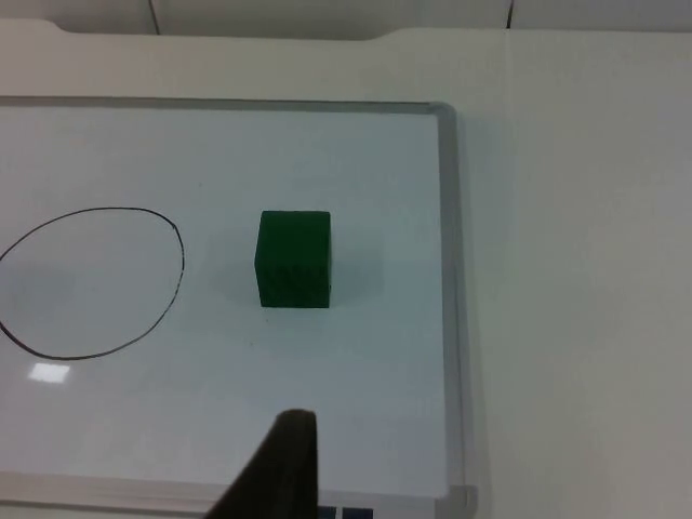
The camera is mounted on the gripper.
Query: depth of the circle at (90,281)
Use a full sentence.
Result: The circle at (90,281) has a depth from the camera of 497 mm.
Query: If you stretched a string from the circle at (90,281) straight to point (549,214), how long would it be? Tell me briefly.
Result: Straight-line distance, the circle at (90,281) to point (549,214): 359 mm.
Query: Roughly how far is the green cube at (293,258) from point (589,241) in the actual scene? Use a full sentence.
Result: distance from the green cube at (293,258) to point (589,241) is roughly 233 mm
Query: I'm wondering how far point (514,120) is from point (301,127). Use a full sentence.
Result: distance from point (301,127) to point (514,120) is roughly 195 mm
